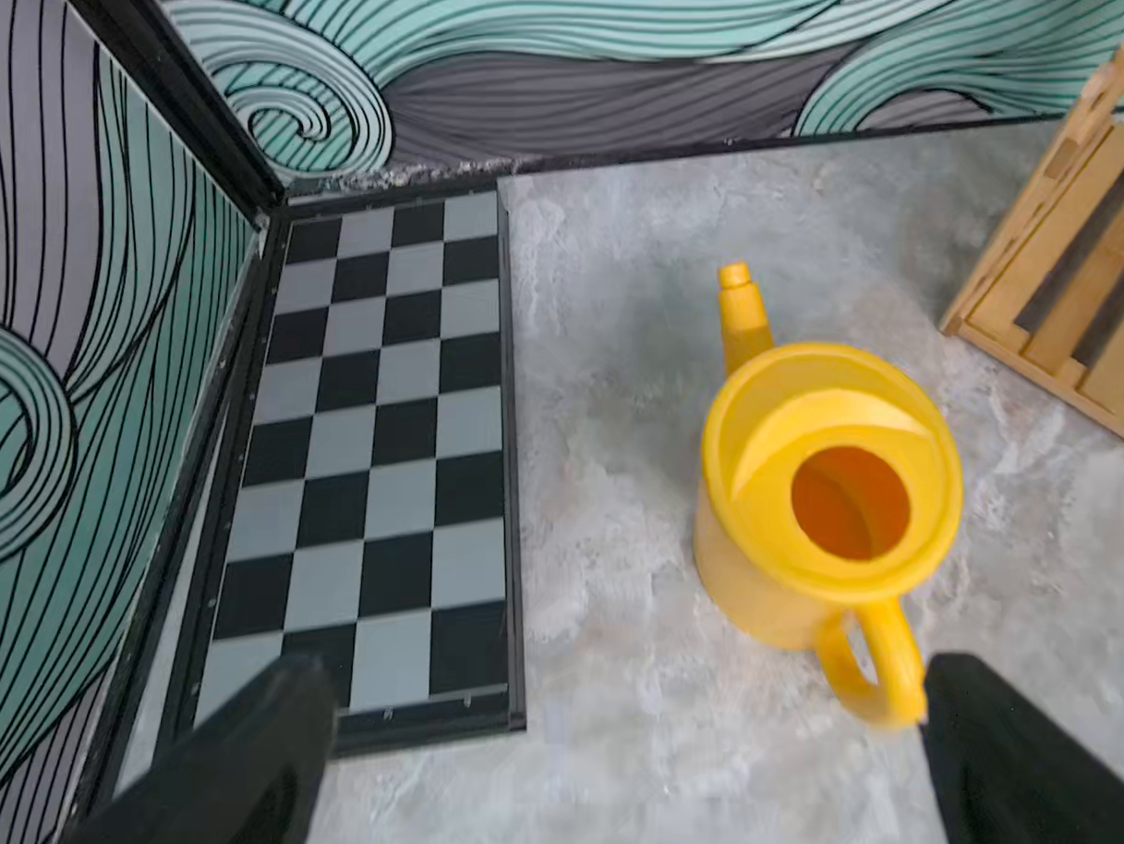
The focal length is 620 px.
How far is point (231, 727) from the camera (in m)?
0.077
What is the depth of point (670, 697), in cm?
30.1
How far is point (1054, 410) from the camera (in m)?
0.355
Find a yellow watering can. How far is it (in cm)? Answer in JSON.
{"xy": [815, 451], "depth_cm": 23.3}
